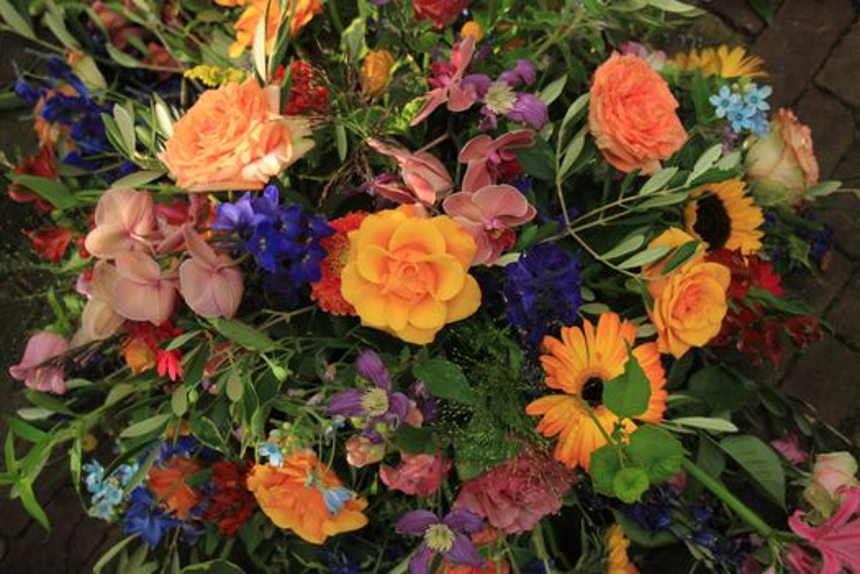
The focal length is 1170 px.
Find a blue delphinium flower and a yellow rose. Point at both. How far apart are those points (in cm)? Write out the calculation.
Blue delphinium flower: pixel (543, 291), depth ≈ 75.1 cm
Yellow rose: pixel (410, 274), depth ≈ 71.4 cm
Gap across the image ≈ 8.5 cm
Depth gap = 75.1 − 71.4 = 3.7 cm
Total distance = √(gap across the image² + depth gap²) = √(8.5² + 3.7²) = 9.3 cm
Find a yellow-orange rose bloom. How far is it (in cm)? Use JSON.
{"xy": [235, 140], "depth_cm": 73.2}
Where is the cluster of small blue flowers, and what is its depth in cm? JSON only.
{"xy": [277, 238], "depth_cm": 71.5}
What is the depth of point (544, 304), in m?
0.755
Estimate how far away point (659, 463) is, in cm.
70.7
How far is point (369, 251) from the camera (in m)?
0.707
